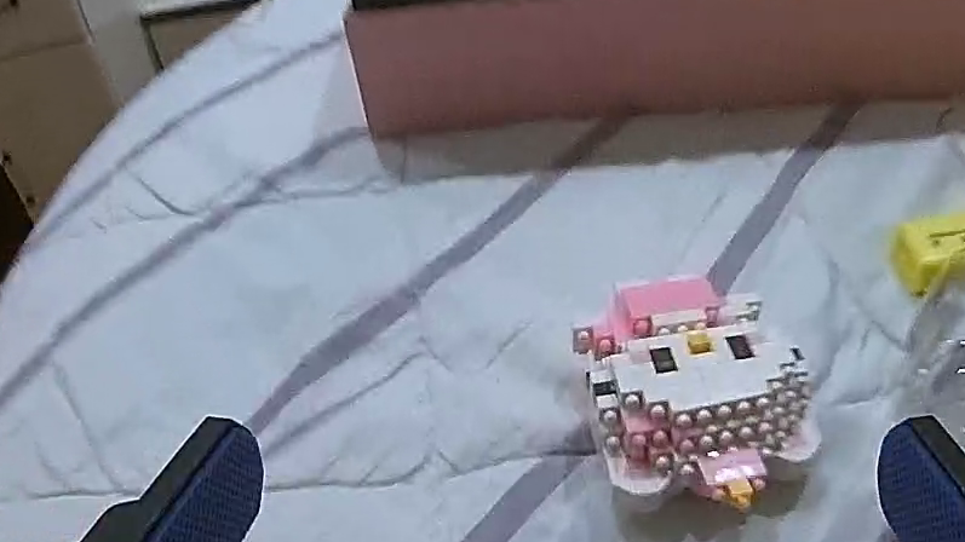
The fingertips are 24 mm off the bed.
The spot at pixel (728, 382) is 22 mm above the bed.
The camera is 136 mm above the bed.
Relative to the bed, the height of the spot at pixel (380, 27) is 37 mm.
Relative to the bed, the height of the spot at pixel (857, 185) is 0 mm.
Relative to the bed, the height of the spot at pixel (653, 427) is 18 mm.
